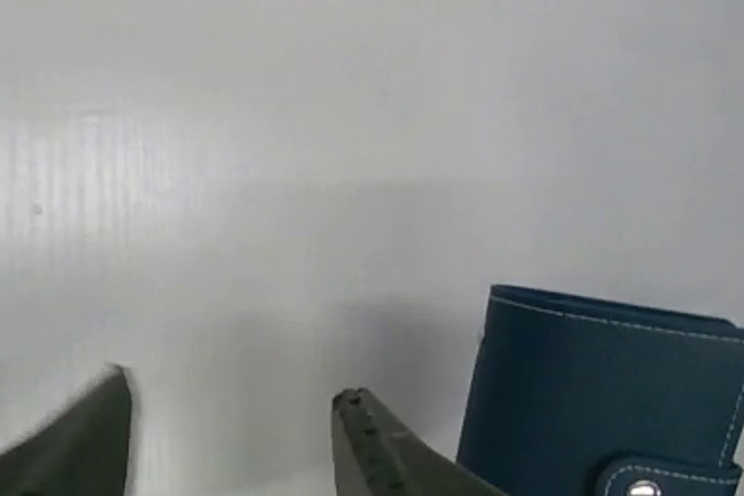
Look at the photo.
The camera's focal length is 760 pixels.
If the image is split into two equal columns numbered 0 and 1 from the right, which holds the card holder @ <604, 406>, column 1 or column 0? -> column 0
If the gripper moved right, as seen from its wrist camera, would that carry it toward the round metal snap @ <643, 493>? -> yes
